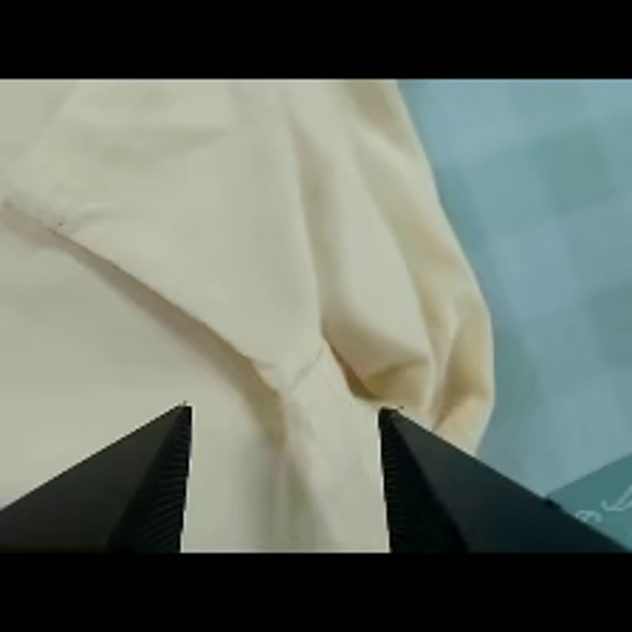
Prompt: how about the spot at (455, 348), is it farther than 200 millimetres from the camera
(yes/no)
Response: yes

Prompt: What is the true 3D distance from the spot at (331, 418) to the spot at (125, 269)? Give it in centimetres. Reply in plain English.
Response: The real-world distance between the spot at (331, 418) and the spot at (125, 269) is approximately 10.5 centimetres.

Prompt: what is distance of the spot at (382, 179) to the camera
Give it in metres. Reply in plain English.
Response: From the lens, the spot at (382, 179) is about 0.304 metres away.

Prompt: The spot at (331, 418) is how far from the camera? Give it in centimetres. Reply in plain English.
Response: Seen from the camera, the spot at (331, 418) lies at a depth of 28.8 centimetres.

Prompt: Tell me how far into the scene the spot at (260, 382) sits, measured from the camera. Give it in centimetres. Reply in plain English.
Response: The spot at (260, 382) appears at a camera distance of 28.0 centimetres.

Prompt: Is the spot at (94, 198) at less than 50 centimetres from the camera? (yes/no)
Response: yes

